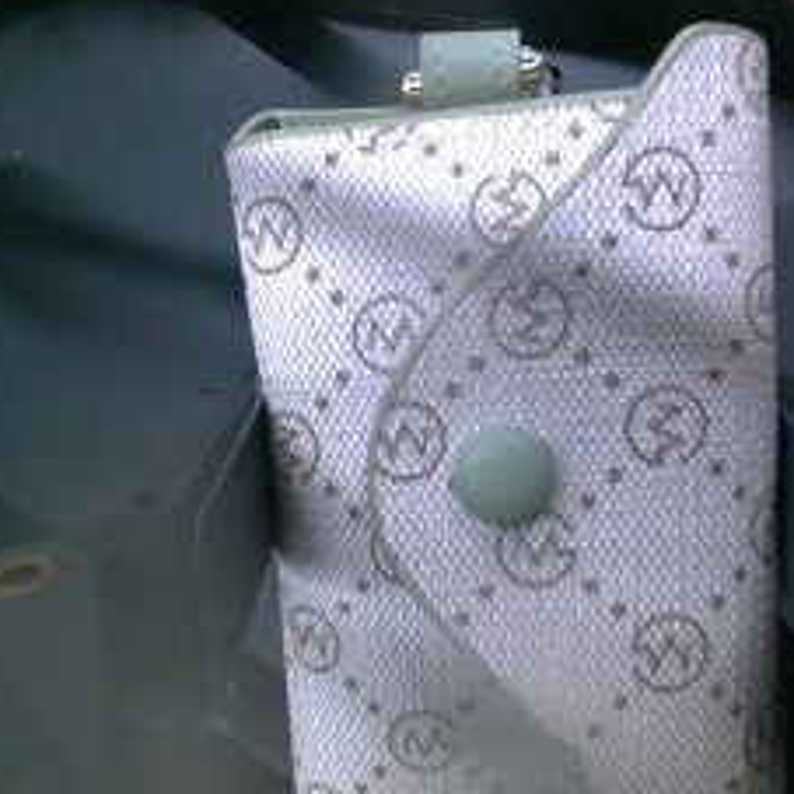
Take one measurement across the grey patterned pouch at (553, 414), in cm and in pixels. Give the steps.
Actual size ≈ 5.4 cm
Edges: (270, 426), (770, 406)
Size in pixels = √((770 - 270)² + (426 - 406)²) = 500 px
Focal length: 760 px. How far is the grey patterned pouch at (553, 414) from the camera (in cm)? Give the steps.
Distance from the camera = focal length · actual size / size in pixels = 760 · 5.4 / 500 = 8.2 cm
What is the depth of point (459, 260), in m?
0.08
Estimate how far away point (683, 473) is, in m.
0.08
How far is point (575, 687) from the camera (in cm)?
8.2
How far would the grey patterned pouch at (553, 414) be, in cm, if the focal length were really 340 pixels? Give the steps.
Distance from the camera = focal length · actual size / size in pixels = 340 · 5.4 / 500 = 3.7 cm
